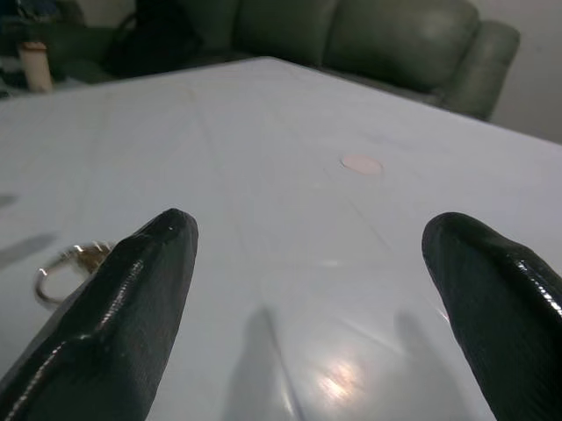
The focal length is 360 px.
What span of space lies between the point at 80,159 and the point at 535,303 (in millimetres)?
351

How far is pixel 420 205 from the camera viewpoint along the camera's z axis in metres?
0.333

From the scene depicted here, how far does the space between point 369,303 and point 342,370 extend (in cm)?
5.2

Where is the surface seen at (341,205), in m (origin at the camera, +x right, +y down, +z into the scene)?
(0.052, -0.001, 0.313)

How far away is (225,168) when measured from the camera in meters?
0.345

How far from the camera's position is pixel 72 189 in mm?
280

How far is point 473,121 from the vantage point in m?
0.668

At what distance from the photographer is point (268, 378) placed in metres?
0.168

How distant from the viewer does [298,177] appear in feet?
1.144

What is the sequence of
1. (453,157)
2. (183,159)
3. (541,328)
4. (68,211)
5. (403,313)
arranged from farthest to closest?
(453,157) > (183,159) > (68,211) > (403,313) > (541,328)

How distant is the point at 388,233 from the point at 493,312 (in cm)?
21.9

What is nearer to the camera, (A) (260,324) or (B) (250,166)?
(A) (260,324)

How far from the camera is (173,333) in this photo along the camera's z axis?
0.084 metres

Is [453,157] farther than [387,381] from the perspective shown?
Yes

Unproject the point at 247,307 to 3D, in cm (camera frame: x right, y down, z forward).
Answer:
(-2.0, 5.7, 20.3)

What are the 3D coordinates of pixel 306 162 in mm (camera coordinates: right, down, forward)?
(27, -47, 381)

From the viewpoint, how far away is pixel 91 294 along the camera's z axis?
0.200 feet

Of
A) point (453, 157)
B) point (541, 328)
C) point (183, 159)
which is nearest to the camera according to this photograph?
point (541, 328)

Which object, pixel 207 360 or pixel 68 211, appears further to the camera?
pixel 68 211

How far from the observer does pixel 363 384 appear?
0.172m

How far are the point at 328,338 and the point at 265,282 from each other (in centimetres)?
5.1
